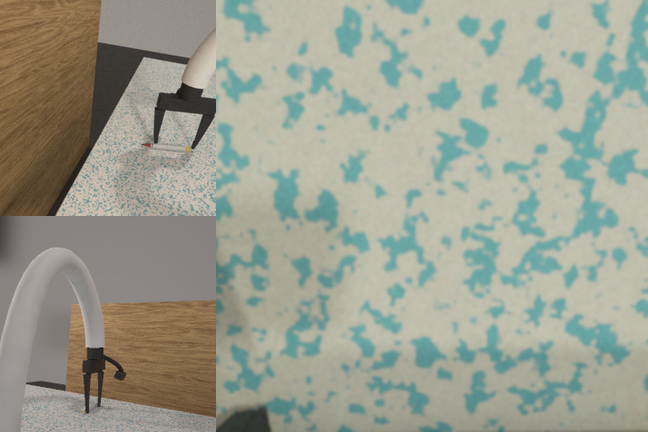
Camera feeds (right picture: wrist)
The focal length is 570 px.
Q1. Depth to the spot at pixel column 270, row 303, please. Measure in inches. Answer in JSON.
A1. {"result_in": 4.9}

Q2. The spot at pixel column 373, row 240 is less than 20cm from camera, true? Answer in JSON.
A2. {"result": true}

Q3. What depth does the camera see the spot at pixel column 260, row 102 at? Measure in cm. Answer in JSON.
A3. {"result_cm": 11.2}

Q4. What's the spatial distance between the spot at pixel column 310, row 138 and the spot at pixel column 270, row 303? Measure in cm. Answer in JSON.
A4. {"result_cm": 3.7}

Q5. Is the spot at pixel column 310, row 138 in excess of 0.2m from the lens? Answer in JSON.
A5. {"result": false}

